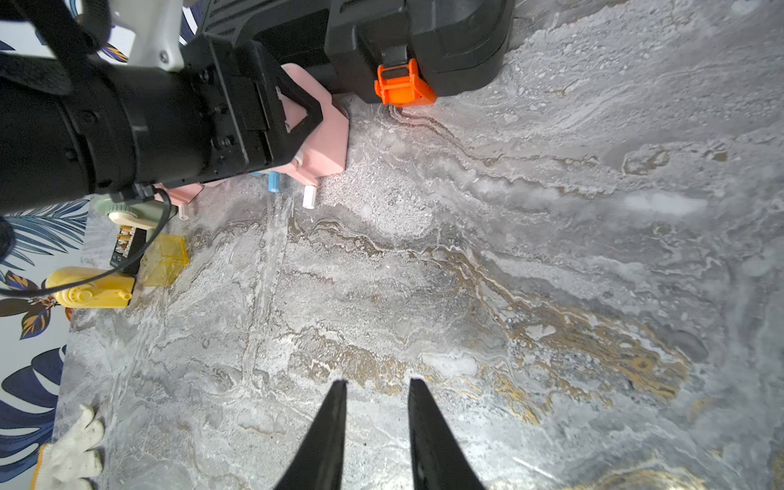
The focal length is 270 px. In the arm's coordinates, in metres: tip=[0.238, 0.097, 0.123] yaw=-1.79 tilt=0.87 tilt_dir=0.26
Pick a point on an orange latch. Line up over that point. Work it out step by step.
Orange latch: pixel (402, 85)
Spot straight below the gripper: (460, 361)
Error right in the image: about -0.019 m
Error up in the image: about 0.186 m
Image right, in the arm's axes = (cos(yaw), sin(yaw)) = (cos(-1.79), sin(-1.79)) = (-0.217, -0.976)
Image up, in the arm's axes = (-sin(yaw), cos(yaw)) = (0.976, -0.217)
Move = error right * image right + error up * image up = -0.019 * (-0.217, -0.976) + 0.186 * (0.976, -0.217) = (0.186, -0.022) m
Target = tip + move = (0.238, 0.097) + (0.186, -0.022) = (0.424, 0.075) m
Length of the move = sqrt(0.186^2 + (-0.022)^2) = 0.187 m
Lined up before moving (within 0.02 m)? 0.187 >= 0.02, so no
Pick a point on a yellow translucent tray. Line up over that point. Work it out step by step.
Yellow translucent tray: pixel (164, 260)
Spot straight below the gripper: (460, 361)
Error right in the image: about -0.371 m
Error up in the image: about 0.096 m
Image right, in the arm's axes = (cos(yaw), sin(yaw)) = (cos(-1.79), sin(-1.79)) = (-0.217, -0.976)
Image up, in the arm's axes = (-sin(yaw), cos(yaw)) = (0.976, -0.217)
Move = error right * image right + error up * image up = -0.371 * (-0.217, -0.976) + 0.096 * (0.976, -0.217) = (0.174, 0.341) m
Target = tip + move = (0.238, 0.097) + (0.174, 0.341) = (0.412, 0.438) m
Length of the move = sqrt(0.174^2 + 0.341^2) = 0.383 m
Lined up before moving (within 0.02 m)? 0.383 >= 0.02, so no
